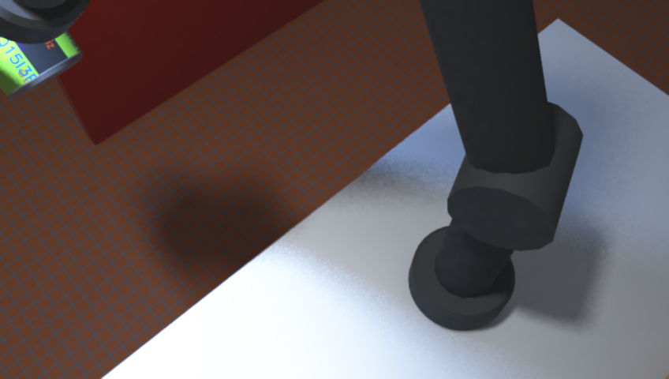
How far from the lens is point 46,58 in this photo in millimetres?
531

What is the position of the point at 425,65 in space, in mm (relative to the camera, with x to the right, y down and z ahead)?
(238, -322, 1676)

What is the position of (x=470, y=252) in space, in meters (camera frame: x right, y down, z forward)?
(0.102, 0.047, 0.482)

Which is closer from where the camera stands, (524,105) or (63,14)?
(524,105)

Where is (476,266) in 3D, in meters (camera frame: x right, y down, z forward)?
(0.110, 0.059, 0.497)

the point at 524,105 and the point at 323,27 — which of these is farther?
the point at 323,27

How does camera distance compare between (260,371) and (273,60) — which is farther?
(273,60)

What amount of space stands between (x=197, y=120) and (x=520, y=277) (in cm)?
112.0

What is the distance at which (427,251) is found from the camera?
575 millimetres

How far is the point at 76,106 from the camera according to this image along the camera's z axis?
4.554 feet

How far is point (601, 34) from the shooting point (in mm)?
1750

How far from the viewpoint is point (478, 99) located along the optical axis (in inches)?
13.46

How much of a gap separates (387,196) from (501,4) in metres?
0.36

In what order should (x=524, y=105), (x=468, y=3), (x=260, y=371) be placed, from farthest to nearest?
1. (x=260, y=371)
2. (x=524, y=105)
3. (x=468, y=3)

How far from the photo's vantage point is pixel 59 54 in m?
0.54

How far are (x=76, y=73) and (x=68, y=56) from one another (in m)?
0.85

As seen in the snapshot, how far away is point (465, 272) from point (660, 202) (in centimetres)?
26.7

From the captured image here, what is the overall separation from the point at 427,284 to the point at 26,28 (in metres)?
0.37

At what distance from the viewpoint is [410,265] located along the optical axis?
594 millimetres

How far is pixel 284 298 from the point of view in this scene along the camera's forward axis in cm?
58.6

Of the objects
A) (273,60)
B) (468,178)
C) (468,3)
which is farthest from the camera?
(273,60)

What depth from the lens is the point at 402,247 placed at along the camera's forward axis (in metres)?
0.61

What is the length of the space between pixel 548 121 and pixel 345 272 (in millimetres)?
278
